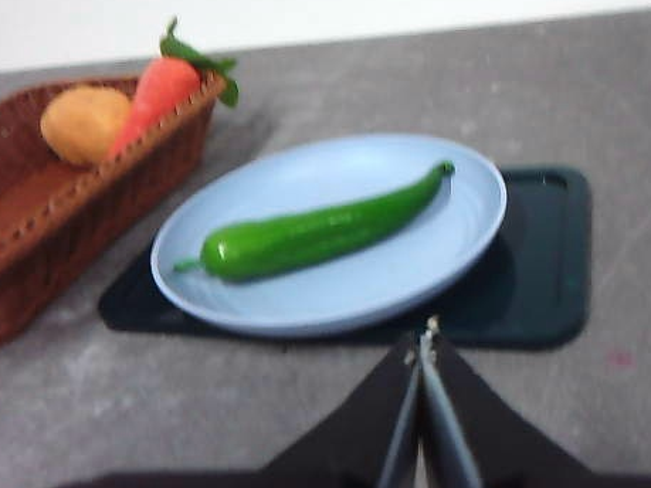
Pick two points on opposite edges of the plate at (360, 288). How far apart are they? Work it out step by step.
True span ≈ 18.8 cm
Opposite edges: (156, 280), (505, 193)
Apparent span = √((505 − 156)² + (280 − 193)²) = 360 px
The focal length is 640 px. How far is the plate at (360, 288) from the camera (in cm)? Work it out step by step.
Distance from the camera = focal length × true span ÷ apparent span = 640 × 18.8 ÷ 360 = 33.4 cm
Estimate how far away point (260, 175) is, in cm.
42.2
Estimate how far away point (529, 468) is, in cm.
8.0
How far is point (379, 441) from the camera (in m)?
0.086
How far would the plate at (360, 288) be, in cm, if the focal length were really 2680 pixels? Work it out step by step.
Distance from the camera = focal length × true span ÷ apparent span = 2680 × 18.8 ÷ 360 = 140.0 cm
